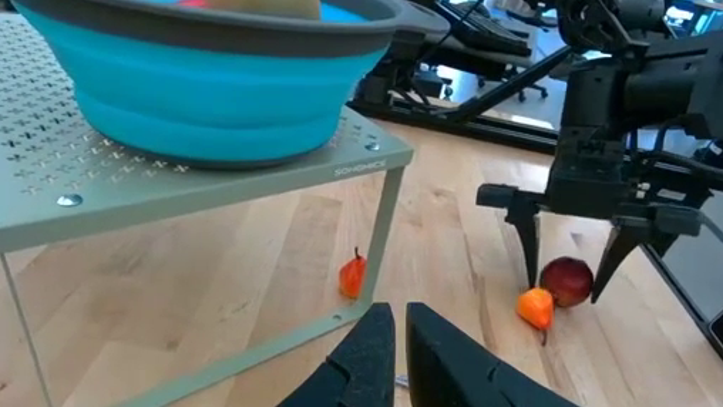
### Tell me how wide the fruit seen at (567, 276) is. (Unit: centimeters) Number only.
4.1

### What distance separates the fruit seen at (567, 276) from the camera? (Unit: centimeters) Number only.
42.3

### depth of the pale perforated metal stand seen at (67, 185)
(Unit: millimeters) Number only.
202

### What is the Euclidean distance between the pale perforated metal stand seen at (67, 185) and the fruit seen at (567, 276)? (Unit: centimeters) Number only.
39.6

